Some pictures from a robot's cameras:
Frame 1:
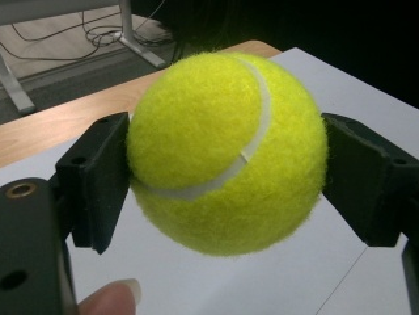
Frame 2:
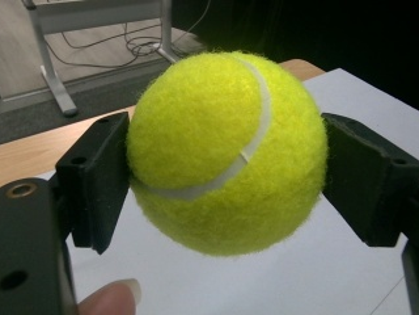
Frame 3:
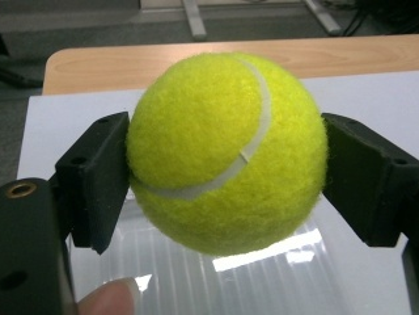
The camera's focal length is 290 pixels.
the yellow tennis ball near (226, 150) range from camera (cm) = 6.4
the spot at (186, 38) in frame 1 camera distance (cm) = 200.4
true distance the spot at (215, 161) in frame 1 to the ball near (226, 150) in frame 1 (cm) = 0.4
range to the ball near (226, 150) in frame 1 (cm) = 6.3
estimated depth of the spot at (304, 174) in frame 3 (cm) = 7.0
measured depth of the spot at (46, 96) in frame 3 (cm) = 26.5
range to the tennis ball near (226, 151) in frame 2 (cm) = 6.3
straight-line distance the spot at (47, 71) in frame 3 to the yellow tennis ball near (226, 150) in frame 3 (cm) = 32.1
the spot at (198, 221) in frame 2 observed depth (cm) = 6.8
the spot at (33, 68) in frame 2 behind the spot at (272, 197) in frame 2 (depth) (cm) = 168.0
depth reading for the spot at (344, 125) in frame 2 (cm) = 9.1
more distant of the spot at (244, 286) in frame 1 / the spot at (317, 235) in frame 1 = spot at (317, 235) in frame 1
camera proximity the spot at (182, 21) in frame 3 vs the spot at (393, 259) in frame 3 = spot at (393, 259) in frame 3
